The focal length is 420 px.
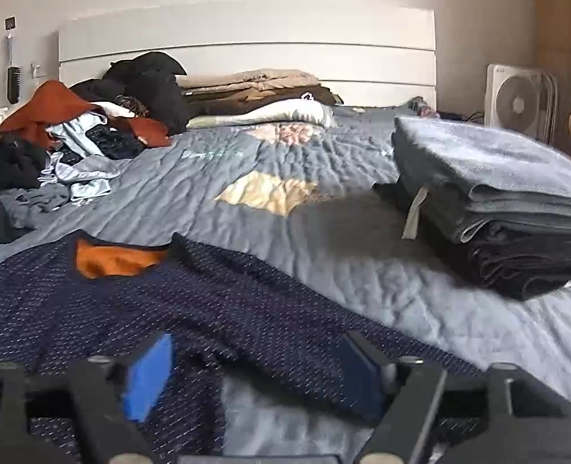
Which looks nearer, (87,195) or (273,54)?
(87,195)

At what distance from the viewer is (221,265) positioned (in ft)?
1.930

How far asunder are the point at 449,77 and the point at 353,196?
1220 millimetres

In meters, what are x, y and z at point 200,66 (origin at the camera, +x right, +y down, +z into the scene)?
(-0.347, -0.693, 1.683)

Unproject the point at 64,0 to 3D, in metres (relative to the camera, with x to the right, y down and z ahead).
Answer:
(-0.995, -1.081, 1.586)

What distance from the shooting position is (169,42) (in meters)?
1.643

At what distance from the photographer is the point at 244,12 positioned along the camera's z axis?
1.622 m

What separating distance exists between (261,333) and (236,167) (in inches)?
26.89

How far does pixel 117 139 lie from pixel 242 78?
1.753ft

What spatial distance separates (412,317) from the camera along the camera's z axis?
0.504m

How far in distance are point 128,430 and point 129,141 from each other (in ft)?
3.942

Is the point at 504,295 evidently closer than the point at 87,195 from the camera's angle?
Yes

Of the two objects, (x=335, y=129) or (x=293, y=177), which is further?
(x=335, y=129)

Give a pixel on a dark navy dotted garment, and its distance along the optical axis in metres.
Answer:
[43,307], 0.498 metres

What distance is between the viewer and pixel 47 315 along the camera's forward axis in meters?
0.482

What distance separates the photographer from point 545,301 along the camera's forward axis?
1.706 ft

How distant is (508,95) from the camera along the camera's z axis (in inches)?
60.00

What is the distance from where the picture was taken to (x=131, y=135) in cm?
117.9

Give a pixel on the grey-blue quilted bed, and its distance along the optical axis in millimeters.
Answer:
[319, 175], 1008 millimeters
